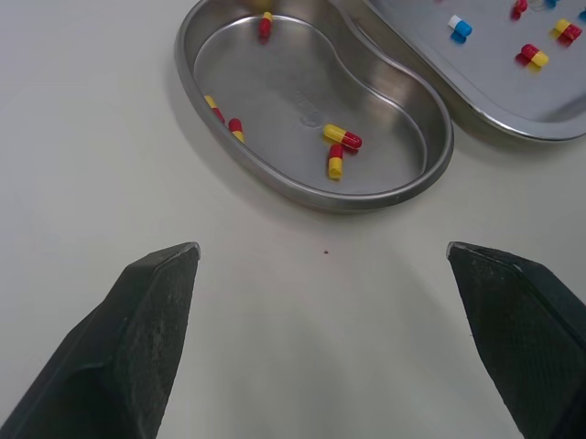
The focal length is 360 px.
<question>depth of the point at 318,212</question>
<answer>0.182 meters</answer>
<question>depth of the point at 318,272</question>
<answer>0.168 meters</answer>
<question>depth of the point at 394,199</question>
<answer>0.168 meters</answer>
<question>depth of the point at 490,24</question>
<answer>0.269 meters</answer>
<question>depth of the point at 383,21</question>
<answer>0.222 meters</answer>
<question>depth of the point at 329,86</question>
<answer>0.221 meters</answer>
